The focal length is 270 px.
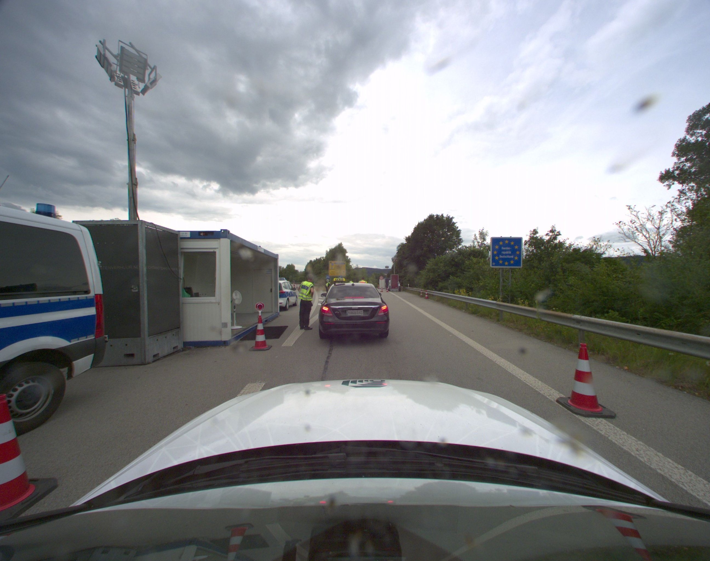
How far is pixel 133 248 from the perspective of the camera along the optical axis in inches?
199

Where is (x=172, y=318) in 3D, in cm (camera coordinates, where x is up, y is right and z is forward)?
(-88, -420, 595)

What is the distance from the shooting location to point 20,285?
275cm

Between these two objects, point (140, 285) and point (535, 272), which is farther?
point (535, 272)

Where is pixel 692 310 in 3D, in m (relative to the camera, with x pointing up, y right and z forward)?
(-0.72, 7.60, 6.08)

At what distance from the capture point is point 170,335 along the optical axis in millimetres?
5934

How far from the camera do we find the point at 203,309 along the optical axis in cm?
647

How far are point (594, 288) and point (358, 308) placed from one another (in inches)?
301

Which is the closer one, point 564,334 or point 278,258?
point 564,334

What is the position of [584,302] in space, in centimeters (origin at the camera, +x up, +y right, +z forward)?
(-75, 737, 870)

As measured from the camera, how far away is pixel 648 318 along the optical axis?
7031 mm

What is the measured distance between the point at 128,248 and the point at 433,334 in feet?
23.8

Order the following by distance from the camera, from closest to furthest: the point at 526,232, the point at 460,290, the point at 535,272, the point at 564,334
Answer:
the point at 564,334, the point at 526,232, the point at 535,272, the point at 460,290

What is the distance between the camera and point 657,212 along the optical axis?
9528mm

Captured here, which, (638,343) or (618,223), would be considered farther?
(618,223)

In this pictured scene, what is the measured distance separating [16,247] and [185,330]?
12.6 ft

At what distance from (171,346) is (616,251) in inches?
706

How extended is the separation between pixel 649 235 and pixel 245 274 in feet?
53.2

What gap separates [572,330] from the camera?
6574 millimetres

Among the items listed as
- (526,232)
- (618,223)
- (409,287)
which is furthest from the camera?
(409,287)

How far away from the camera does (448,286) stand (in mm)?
21105

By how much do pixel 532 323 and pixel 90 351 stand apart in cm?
982

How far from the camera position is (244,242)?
7.67m
